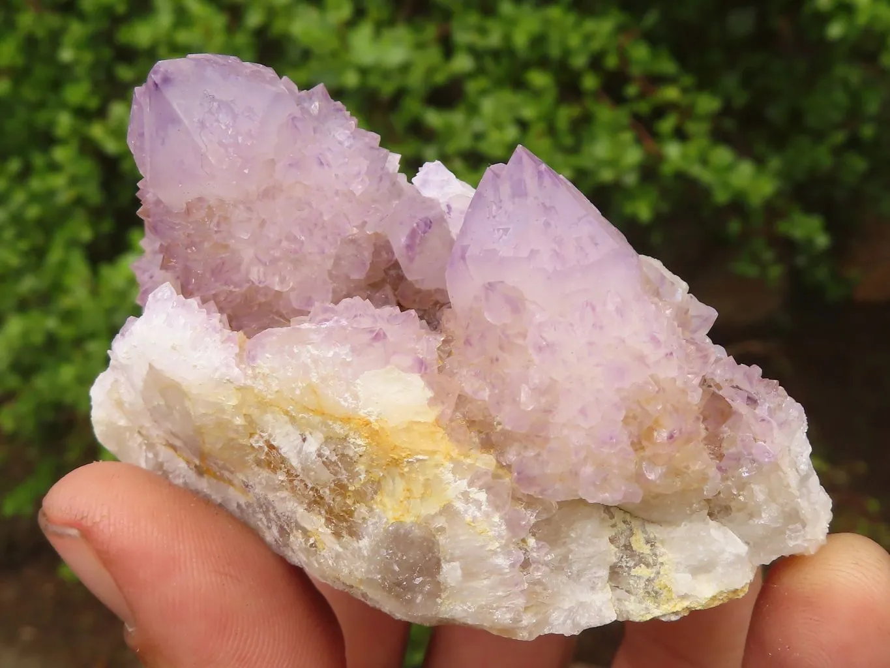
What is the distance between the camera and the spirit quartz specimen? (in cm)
13.1 cm
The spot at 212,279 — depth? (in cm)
13.9 cm
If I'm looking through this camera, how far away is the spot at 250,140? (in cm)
13.4 cm
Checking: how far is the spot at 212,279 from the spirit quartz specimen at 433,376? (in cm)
3.0 cm
